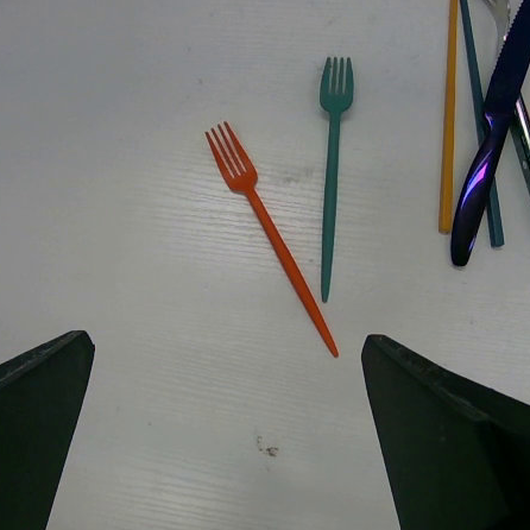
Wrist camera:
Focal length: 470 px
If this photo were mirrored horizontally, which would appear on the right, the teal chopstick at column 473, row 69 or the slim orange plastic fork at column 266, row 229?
The slim orange plastic fork.

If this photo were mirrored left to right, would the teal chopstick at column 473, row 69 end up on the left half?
Yes.

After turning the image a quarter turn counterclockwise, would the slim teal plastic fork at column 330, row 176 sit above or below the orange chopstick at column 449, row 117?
Below.

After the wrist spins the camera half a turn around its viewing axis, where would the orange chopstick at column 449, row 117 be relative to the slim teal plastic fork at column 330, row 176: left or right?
Left.

